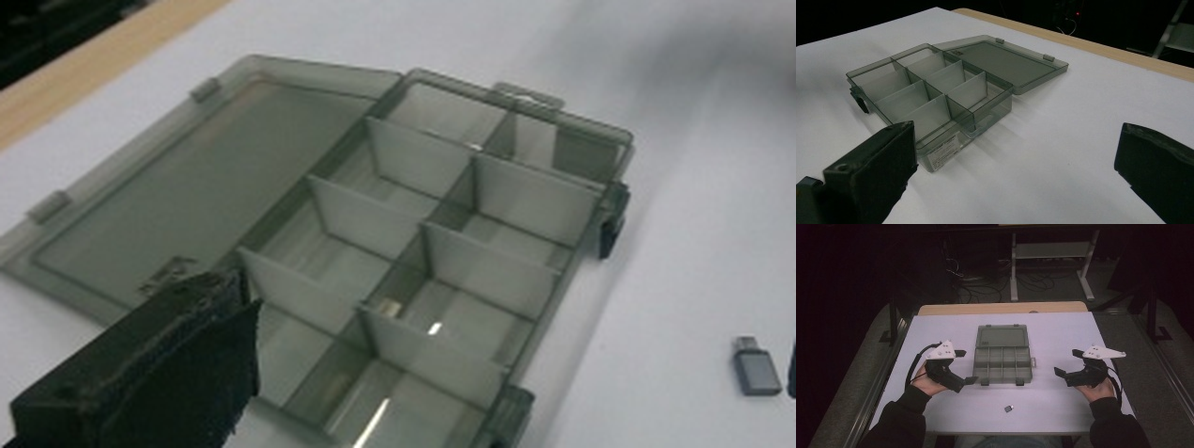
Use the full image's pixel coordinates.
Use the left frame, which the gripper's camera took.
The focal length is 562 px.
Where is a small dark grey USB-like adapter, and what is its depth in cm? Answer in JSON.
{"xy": [760, 369], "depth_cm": 23.3}
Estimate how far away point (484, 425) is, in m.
0.187
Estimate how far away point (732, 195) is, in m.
0.303
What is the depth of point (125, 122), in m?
0.351
